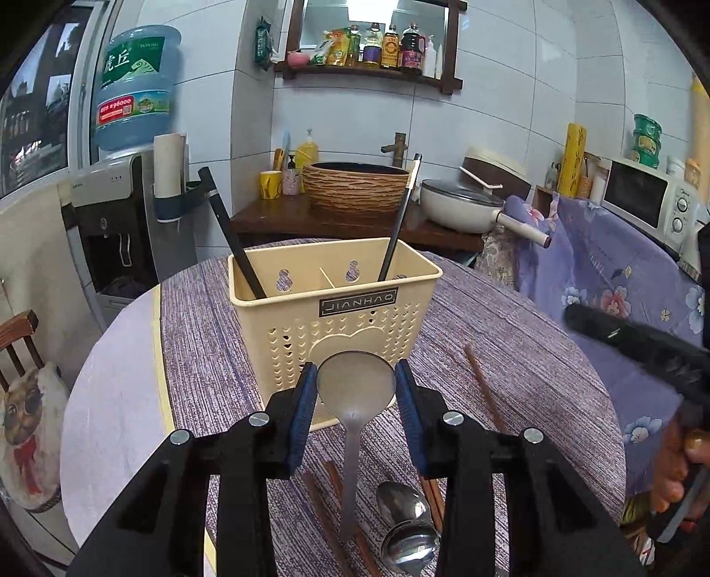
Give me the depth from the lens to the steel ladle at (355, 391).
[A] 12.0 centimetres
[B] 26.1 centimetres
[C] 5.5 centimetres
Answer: A
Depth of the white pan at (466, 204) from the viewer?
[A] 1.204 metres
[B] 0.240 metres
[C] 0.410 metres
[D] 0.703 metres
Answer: D
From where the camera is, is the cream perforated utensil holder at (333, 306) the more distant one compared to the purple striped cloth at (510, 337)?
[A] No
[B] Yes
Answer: A
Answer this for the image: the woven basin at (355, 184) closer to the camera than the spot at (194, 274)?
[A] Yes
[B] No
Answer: B
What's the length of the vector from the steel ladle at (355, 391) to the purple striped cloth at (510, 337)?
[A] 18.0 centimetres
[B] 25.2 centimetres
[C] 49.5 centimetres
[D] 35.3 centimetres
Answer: D
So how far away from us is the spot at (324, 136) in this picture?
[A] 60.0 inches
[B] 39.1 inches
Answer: B
